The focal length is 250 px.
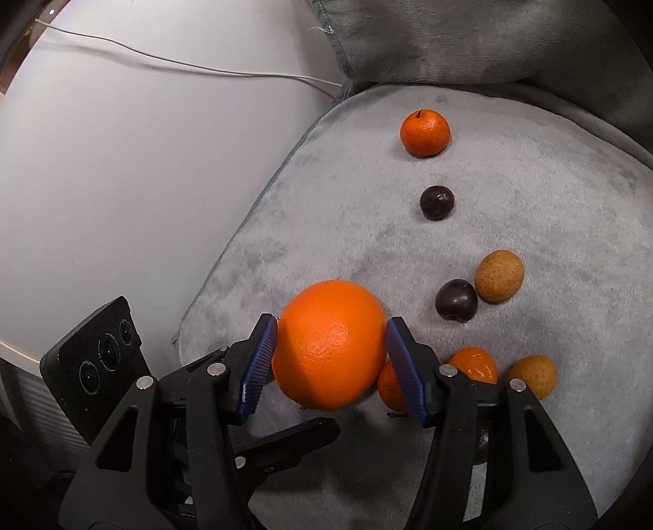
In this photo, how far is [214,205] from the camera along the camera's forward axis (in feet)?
0.871

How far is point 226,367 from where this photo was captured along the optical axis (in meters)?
0.072

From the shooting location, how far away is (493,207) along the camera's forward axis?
0.136 metres

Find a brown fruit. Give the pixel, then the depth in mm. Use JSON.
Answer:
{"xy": [499, 276], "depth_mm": 106}

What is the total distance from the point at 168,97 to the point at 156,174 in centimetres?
8.3

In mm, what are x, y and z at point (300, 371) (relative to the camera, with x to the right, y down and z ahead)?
(-13, 52, 106)

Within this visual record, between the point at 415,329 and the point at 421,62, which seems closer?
the point at 415,329

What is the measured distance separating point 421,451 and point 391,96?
31.6 cm

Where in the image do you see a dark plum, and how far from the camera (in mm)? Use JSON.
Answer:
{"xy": [437, 203], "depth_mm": 149}

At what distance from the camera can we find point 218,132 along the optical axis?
23.0cm

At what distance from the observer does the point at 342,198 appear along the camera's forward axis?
0.212 meters

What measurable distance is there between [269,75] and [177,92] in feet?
0.356

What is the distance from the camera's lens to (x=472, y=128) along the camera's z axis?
0.164m

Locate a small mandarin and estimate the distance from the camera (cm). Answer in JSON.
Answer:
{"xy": [390, 385], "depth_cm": 11.0}

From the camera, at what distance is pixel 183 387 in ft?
0.210

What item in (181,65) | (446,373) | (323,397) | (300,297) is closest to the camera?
(446,373)

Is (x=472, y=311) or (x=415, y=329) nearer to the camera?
(x=472, y=311)

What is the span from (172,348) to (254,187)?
257 millimetres

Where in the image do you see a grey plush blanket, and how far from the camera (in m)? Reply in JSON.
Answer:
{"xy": [531, 171], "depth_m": 0.125}

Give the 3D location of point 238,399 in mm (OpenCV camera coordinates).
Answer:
(-26, 41, 61)

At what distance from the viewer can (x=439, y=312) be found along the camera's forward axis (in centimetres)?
12.8
